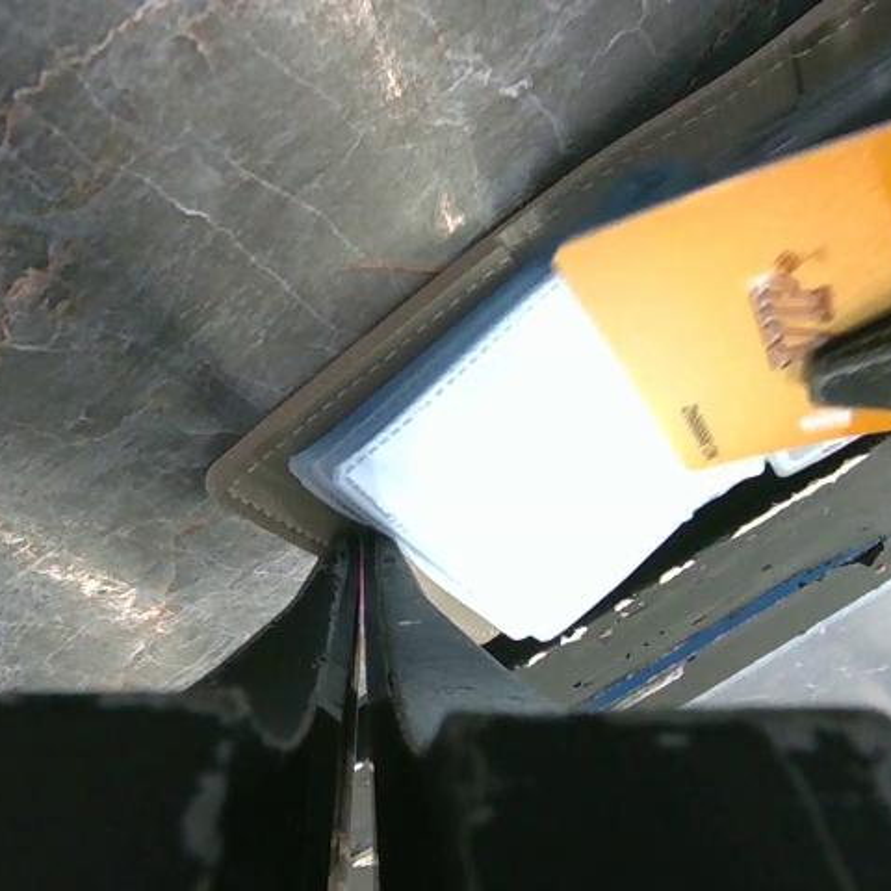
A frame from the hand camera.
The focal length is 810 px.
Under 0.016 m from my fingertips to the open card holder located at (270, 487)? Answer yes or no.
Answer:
no
